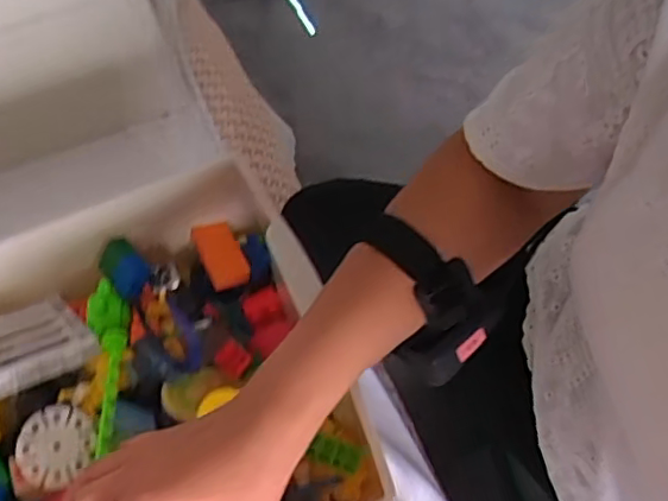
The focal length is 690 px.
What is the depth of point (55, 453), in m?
0.48
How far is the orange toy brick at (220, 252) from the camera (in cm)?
58.4
